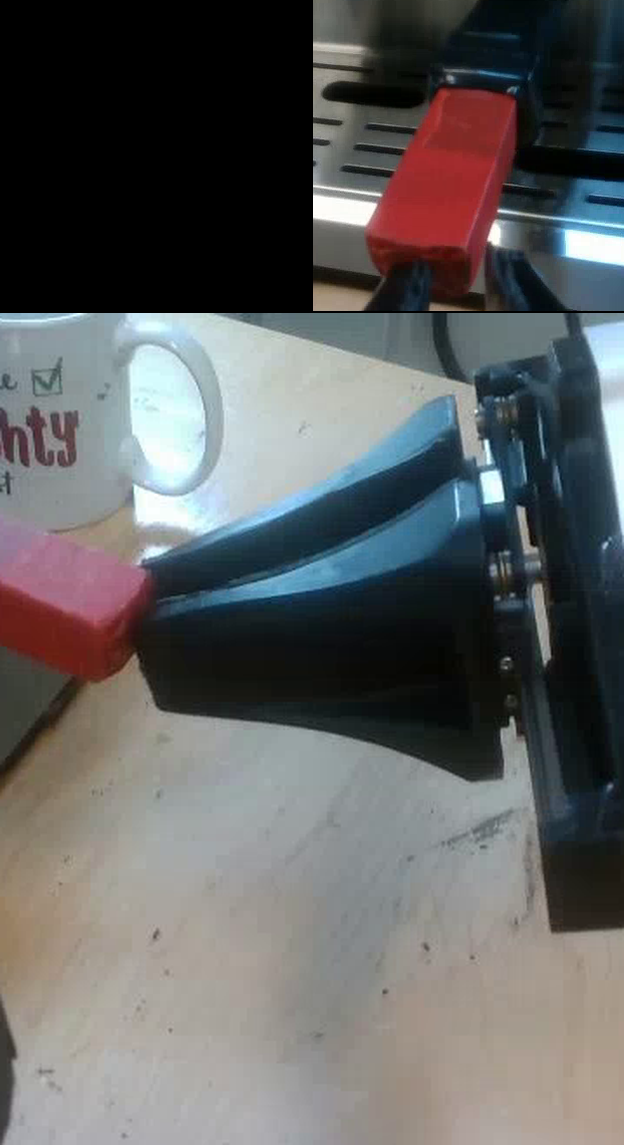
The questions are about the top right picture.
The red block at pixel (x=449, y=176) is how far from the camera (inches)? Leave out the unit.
5.2
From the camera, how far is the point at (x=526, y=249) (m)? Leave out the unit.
0.243
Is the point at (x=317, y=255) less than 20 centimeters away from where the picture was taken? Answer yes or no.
no
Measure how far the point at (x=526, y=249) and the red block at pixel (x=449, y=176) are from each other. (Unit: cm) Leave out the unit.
11.8
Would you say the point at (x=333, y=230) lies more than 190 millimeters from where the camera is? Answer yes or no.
yes
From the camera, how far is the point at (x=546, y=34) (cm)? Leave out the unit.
18.5
